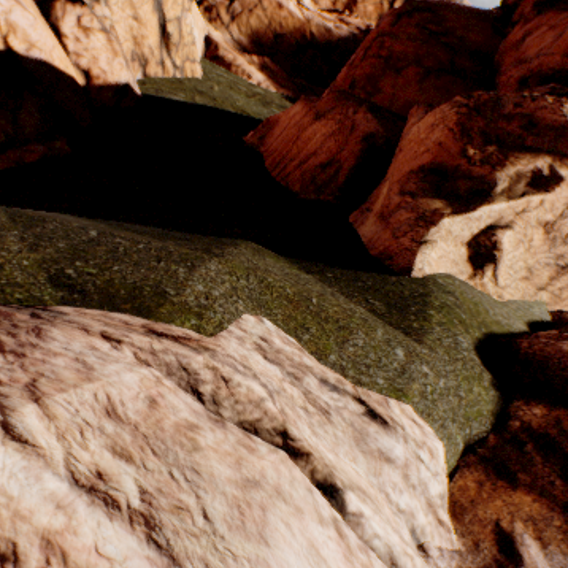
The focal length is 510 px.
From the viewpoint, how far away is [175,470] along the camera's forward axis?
73.6 inches

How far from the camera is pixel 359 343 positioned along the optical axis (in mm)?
4902

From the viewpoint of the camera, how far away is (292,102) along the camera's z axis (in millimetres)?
29169

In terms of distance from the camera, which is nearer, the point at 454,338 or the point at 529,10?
the point at 454,338

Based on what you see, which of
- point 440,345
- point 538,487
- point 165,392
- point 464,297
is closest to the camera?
point 165,392

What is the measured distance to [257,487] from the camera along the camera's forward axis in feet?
6.44

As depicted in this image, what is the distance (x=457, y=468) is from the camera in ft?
15.0

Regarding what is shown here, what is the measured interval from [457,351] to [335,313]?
135 cm

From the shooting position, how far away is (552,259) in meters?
9.10

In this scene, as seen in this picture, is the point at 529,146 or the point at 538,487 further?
the point at 529,146

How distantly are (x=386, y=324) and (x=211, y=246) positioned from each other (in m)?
2.17

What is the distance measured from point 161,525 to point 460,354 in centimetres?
434

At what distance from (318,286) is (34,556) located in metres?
4.76

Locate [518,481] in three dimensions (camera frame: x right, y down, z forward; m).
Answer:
(2.06, 1.78, 4.55)

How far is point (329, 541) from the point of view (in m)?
1.96

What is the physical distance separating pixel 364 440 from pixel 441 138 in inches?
215

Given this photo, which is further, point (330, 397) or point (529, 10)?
point (529, 10)

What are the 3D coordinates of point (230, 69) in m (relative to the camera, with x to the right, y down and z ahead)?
(-3.18, -11.97, 30.30)

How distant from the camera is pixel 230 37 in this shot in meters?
33.7

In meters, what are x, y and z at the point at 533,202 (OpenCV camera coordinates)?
(3.56, -1.11, 7.91)

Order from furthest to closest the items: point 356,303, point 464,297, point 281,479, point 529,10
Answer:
point 529,10 > point 464,297 > point 356,303 > point 281,479

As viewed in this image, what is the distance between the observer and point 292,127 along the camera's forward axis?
1455 cm

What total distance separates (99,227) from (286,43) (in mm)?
33309
